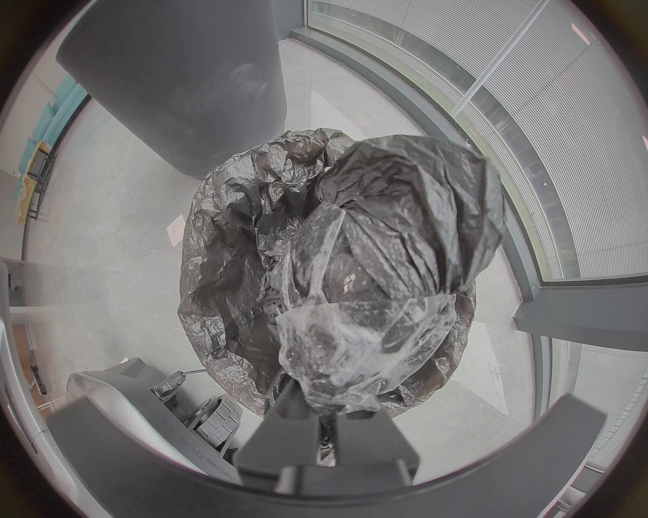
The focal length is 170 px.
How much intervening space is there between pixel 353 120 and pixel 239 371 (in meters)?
0.552

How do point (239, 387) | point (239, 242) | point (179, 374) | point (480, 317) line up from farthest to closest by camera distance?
1. point (480, 317)
2. point (179, 374)
3. point (239, 242)
4. point (239, 387)

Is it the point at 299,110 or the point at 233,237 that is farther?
the point at 299,110

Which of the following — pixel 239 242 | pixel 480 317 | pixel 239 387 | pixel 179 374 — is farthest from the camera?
pixel 480 317

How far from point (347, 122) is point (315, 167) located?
400 millimetres

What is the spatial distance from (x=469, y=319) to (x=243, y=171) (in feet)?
0.673

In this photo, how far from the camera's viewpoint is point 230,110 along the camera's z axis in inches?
7.52

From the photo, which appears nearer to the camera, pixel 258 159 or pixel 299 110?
pixel 258 159

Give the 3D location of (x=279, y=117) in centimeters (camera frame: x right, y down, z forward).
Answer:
(-8.9, -29.1, 28.8)

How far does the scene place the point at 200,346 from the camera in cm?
9.1

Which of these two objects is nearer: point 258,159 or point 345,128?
point 258,159

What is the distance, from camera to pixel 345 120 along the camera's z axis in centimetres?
38.9

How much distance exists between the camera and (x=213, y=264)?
11.2 cm

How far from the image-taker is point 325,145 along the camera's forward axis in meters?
0.116

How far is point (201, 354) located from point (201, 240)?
75 mm

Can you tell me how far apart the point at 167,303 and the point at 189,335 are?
0.383m

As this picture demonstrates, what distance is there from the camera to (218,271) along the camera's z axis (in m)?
0.117

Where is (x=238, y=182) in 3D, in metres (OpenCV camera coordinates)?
(-0.058, -0.053, 0.105)

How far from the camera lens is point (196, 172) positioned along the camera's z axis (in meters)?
0.297

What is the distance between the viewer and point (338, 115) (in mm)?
389

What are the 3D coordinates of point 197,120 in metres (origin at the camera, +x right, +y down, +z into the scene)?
(-0.184, -0.205, 0.176)

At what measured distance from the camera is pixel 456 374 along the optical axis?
0.345 metres

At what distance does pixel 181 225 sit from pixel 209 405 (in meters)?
0.405
